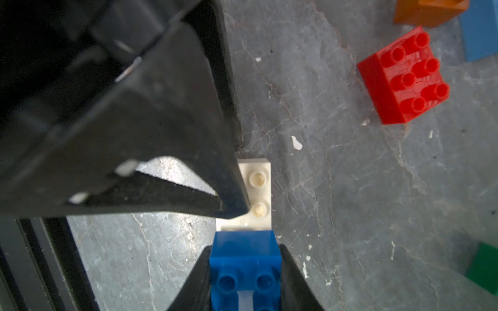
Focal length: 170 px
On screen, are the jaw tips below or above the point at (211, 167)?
below
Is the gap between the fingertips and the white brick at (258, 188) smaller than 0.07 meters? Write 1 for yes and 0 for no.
1
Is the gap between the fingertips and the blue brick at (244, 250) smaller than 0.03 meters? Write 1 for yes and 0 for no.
1
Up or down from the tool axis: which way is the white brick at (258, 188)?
up
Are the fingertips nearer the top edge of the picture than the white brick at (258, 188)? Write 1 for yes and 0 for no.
0
